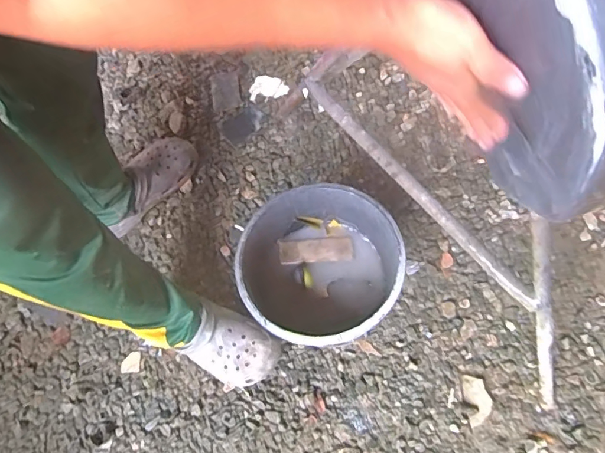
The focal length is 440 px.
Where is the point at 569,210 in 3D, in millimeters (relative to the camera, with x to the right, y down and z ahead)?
(266, -16, 433)

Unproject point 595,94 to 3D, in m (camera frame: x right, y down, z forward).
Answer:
(0.215, -0.097, 0.319)

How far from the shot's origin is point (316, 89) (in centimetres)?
74.3

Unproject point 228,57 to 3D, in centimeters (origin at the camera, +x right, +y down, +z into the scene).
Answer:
(-18.6, -42.9, 110.2)

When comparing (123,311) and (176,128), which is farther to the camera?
(176,128)

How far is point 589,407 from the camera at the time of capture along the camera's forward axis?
0.795 meters

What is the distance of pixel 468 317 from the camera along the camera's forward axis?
0.858m

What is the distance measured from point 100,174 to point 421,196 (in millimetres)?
552

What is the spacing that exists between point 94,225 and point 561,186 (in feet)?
1.778

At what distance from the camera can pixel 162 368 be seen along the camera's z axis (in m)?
0.858

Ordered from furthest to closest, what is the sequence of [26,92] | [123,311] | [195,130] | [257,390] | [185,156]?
[195,130] > [185,156] > [257,390] > [123,311] > [26,92]

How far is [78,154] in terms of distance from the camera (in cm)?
70.1

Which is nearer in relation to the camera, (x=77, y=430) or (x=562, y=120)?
(x=562, y=120)

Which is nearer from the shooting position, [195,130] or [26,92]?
[26,92]

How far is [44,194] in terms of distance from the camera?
476 millimetres

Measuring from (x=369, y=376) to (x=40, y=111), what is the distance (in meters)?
0.701

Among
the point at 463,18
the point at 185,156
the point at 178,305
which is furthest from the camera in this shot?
the point at 185,156

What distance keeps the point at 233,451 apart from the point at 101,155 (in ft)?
1.898

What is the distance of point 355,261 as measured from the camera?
812 mm

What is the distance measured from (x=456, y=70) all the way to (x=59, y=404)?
2.966ft

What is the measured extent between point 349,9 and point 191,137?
0.788 metres

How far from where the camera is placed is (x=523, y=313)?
84.9cm

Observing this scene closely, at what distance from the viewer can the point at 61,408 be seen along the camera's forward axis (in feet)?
2.750
